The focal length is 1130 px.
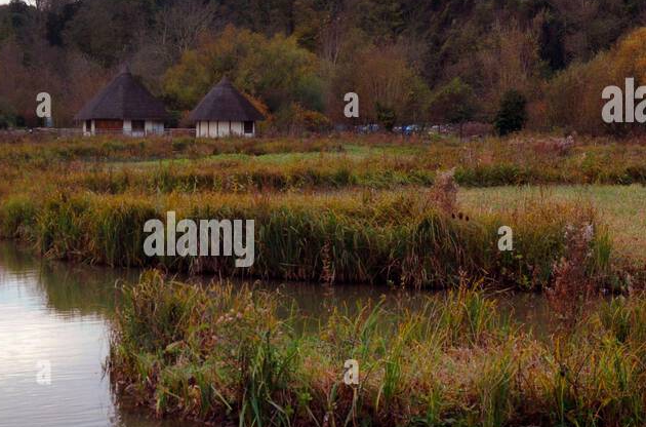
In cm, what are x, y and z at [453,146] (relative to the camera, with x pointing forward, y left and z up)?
(2748, -306, 157)

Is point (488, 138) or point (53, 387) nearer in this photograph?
point (53, 387)

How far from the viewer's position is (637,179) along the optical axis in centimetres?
2088

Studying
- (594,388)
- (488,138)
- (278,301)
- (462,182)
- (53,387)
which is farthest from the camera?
(488,138)

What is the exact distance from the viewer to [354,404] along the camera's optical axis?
6548mm

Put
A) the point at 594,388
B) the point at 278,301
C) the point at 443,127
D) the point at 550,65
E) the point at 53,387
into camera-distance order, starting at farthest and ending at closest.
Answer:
the point at 550,65 > the point at 443,127 > the point at 278,301 > the point at 53,387 > the point at 594,388

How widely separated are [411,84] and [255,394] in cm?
3645

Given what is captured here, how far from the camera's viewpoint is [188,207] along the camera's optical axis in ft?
45.2

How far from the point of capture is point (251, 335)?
23.1 feet

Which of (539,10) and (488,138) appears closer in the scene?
(488,138)

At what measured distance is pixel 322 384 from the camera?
6762 millimetres

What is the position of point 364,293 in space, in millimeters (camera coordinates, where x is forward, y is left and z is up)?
(12027, -433, -838)

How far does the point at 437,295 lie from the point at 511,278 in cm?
84

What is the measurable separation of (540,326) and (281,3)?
5700cm

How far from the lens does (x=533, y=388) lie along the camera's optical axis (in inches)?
262

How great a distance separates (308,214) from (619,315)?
18.1ft

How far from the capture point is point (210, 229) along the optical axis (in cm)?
1330

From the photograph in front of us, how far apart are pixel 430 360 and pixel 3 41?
204ft

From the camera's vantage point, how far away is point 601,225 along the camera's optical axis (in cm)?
1223

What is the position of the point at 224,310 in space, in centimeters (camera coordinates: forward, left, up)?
(861, 75, -74)

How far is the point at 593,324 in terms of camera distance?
8.02 m

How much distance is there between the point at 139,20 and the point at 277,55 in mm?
20155

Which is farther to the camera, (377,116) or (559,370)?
(377,116)
